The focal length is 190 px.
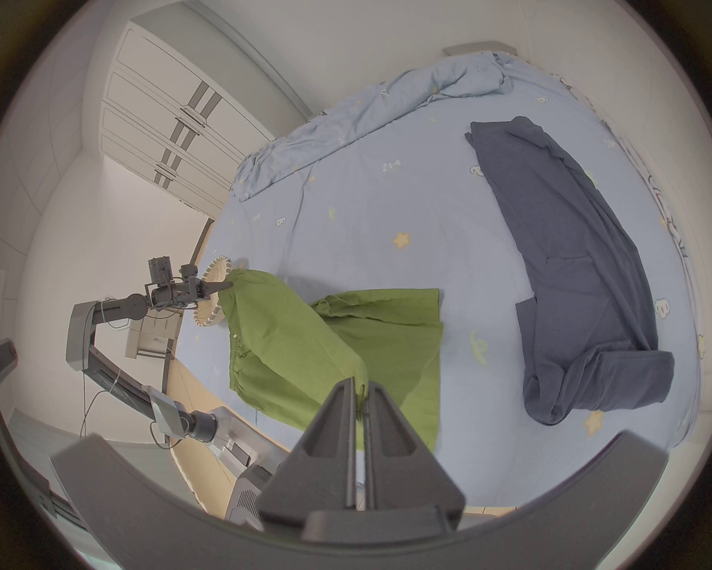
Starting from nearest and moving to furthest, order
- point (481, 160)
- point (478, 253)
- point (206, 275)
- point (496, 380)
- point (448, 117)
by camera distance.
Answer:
1. point (496, 380)
2. point (478, 253)
3. point (481, 160)
4. point (448, 117)
5. point (206, 275)

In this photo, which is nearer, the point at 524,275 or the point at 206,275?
the point at 524,275

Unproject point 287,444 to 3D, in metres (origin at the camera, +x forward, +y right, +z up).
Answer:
(0.324, -0.144, -0.338)

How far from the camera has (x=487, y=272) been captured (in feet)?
0.864

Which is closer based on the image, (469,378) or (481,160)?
(469,378)

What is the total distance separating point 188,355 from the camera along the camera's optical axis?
713 mm

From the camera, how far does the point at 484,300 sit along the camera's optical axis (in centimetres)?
25.3

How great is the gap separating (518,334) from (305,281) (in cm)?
42.5

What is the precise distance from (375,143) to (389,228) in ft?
1.161

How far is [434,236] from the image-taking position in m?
0.327

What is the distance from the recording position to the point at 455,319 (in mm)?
267

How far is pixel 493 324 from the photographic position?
23.7 cm

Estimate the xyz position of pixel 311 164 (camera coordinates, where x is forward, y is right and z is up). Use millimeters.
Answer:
(665, -172, 469)

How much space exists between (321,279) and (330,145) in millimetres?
541

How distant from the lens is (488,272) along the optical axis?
0.262 metres

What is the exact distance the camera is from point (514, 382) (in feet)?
0.640

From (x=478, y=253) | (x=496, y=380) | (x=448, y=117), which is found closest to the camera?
(x=496, y=380)

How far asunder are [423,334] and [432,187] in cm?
30.0

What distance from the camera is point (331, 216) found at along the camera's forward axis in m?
0.485

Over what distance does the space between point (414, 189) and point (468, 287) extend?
0.795ft

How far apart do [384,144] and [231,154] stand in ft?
4.535

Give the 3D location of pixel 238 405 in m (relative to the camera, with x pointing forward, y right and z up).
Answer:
(0.432, -0.328, -0.336)
